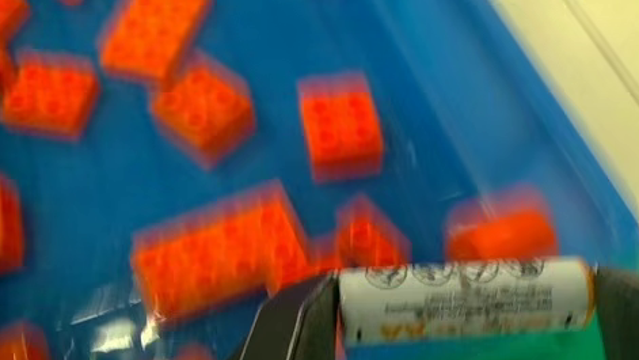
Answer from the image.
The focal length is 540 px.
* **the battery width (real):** 1.4 centimetres.
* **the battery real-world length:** 4.6 centimetres.
